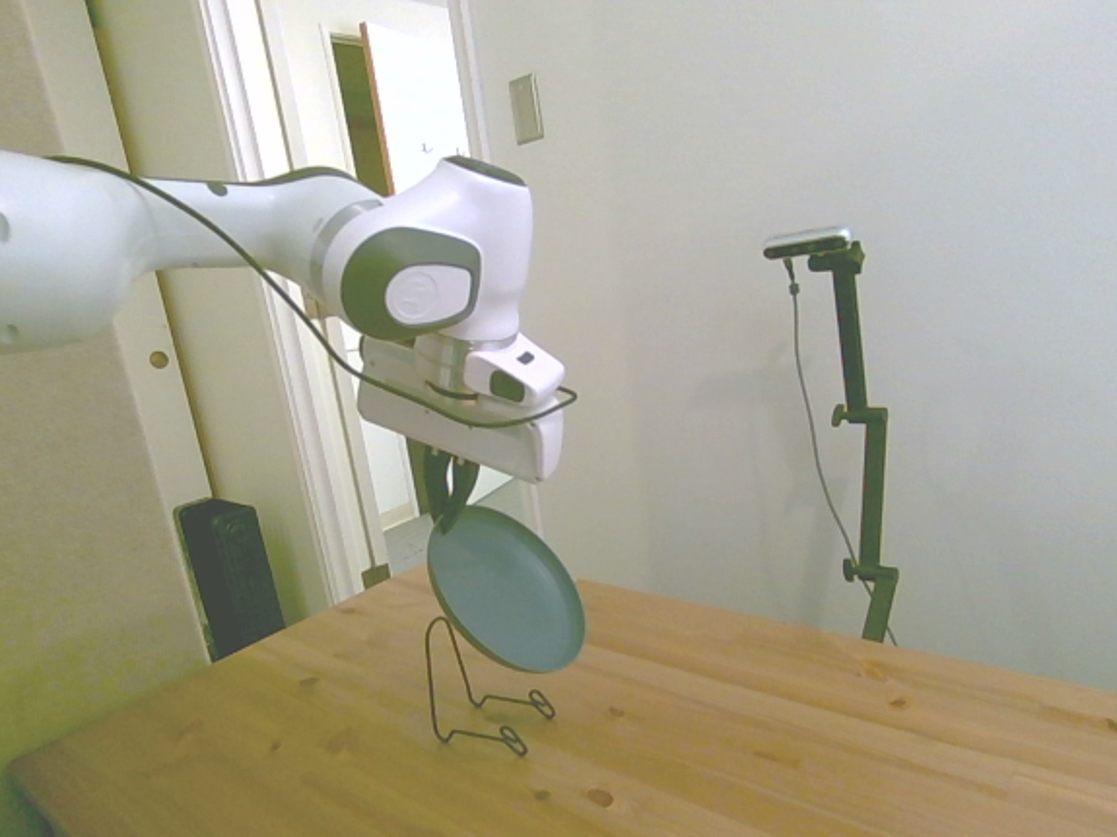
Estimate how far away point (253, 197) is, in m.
0.569
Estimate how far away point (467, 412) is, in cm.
68.1
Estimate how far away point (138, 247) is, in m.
0.489
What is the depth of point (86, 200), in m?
0.411
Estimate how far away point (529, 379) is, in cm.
63.3
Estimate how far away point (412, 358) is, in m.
0.687
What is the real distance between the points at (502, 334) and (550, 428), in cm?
8.9
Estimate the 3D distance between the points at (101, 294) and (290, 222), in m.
0.183
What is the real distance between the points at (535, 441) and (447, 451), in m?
0.101
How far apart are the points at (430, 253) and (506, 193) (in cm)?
8.4
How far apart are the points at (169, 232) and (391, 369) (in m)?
0.213
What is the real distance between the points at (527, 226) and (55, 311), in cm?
32.8
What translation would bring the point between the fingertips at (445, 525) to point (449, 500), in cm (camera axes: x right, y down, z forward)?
0.8, -2.7, -3.1
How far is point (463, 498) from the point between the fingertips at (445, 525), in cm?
4.6
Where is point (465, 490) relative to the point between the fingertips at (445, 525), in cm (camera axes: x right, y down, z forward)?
2.4, -3.6, -3.7
